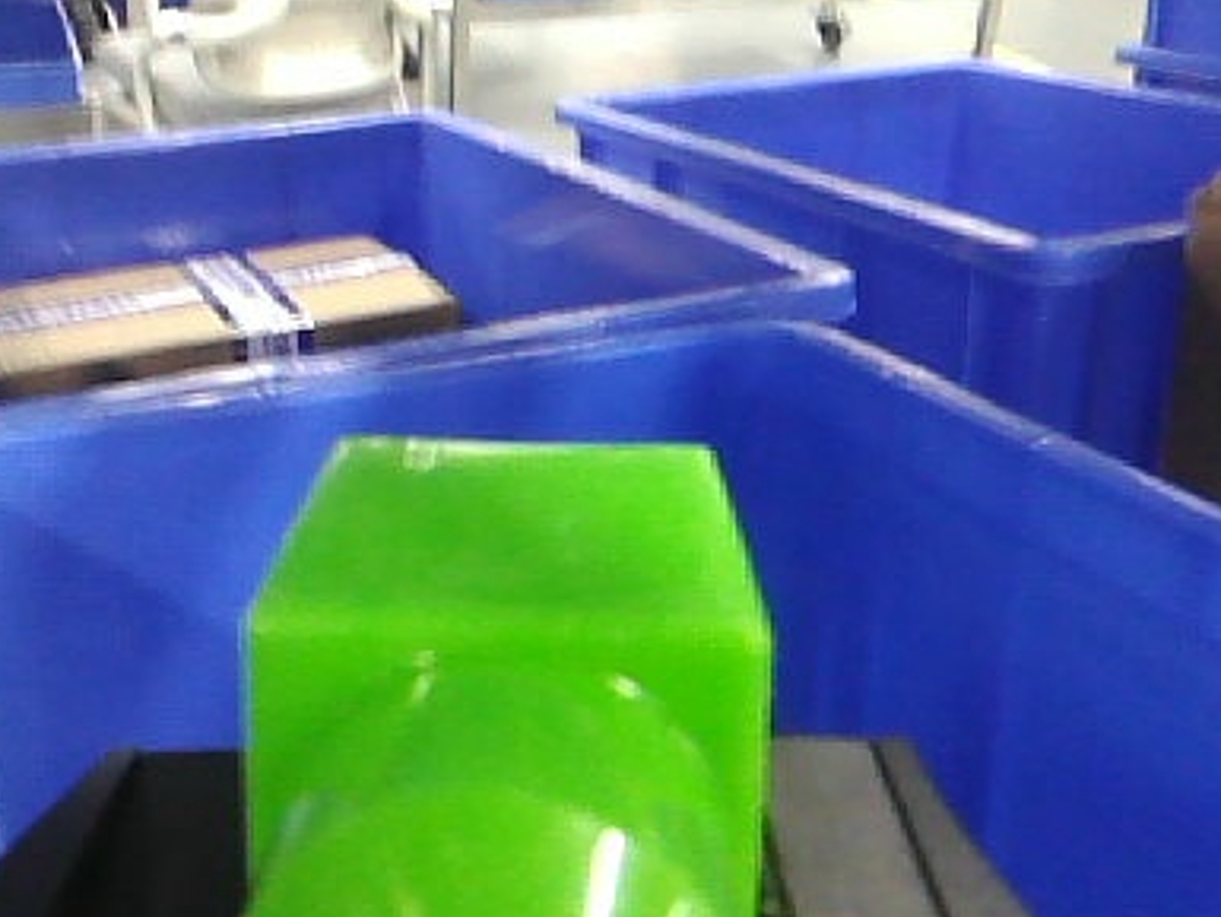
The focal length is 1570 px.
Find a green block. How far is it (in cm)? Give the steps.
Position in the image: (509, 763)
Endpoints: (250, 822), (763, 852)
Size in pixels = sqrt((763 - 250)^2 + (852 - 822)^2) = 514 px
Actual size: about 2.9 cm
Depth = focal length * actual size / size in pixels = 1570 * 2.9 / 514 = 8.9 cm
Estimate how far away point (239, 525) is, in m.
0.51
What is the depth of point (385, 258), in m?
0.89
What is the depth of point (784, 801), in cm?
9.8
